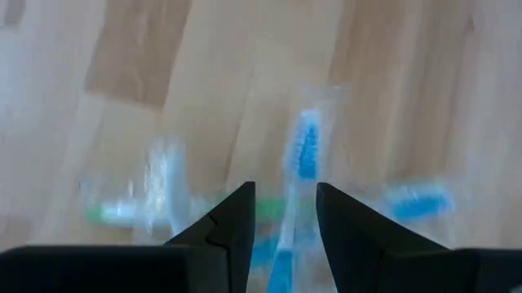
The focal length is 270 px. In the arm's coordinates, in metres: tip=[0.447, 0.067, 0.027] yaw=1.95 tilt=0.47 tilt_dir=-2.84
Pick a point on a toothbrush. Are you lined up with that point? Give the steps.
Toothbrush: at (302, 153)
Where the gripper would land: (278, 188)
Error right in the image ≈ 0.013 m
Error up in the image ≈ 0.020 m
Image right, in the arm's axes = (cos(yaw), sin(yaw)) = (cos(1.95), sin(1.95)) = (-0.370, 0.929)
Image up, in the arm's axes = (-sin(yaw), cos(yaw)) = (-0.929, -0.370)
Move = error right · image right + error up · image up = 0.013 · (-0.370, 0.929) + 0.020 · (-0.929, -0.370) = (-0.023, 0.005) m
New position = tip + move = (0.447, 0.067) + (-0.023, 0.005) = (0.424, 0.072) m
Distance to move = √((-0.023)² + 0.005²) = 0.024 m
Lined up (within 0.02 m)? 0.024 ≥ 0.02, so no
